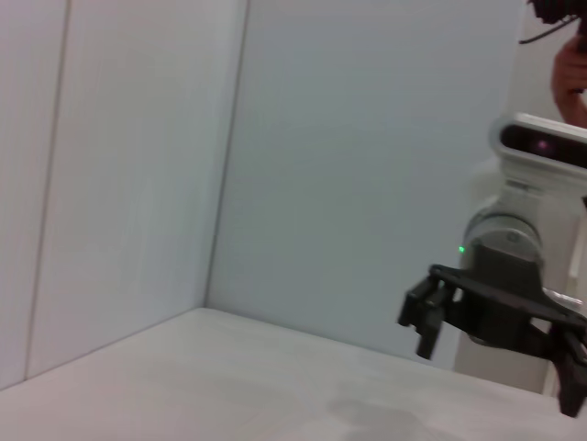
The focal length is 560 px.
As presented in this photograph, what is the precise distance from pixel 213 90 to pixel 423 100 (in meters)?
0.29

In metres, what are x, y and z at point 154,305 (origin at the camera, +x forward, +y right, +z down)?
(0.717, -0.170, 0.105)

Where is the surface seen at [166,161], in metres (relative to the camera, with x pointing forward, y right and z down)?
(0.676, -0.146, -0.075)

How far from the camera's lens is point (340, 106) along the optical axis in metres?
0.82

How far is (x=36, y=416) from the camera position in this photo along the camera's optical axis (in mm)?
469

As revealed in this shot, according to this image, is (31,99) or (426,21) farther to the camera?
(426,21)

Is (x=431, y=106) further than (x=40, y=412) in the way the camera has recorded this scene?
Yes

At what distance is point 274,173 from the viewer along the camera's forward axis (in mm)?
849

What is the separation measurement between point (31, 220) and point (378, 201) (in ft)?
1.58

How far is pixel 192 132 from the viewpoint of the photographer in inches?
28.57

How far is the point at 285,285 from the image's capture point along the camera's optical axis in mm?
851

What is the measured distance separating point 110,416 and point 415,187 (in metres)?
0.51

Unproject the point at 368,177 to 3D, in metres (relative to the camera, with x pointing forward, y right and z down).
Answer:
(0.817, 0.118, -0.066)

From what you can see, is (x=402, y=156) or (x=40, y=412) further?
(x=402, y=156)

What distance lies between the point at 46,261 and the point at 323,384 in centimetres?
33.0

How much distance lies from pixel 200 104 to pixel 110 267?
249 millimetres

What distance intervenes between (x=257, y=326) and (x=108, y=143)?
0.37 metres

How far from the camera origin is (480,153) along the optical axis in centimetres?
78.0

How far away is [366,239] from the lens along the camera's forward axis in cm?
82.1

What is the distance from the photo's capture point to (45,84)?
0.47 meters

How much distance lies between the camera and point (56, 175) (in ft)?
1.65
